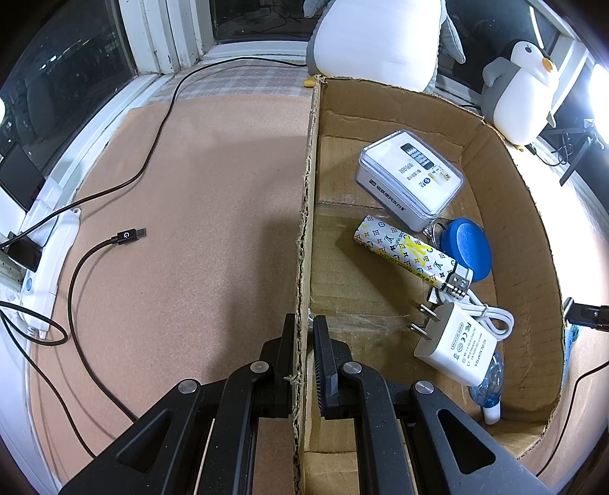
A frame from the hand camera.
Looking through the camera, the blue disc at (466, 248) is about 141mm away.
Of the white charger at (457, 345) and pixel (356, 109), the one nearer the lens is the white charger at (457, 345).
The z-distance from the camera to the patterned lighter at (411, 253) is 134mm.
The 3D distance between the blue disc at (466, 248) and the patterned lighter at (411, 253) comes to 53mm.
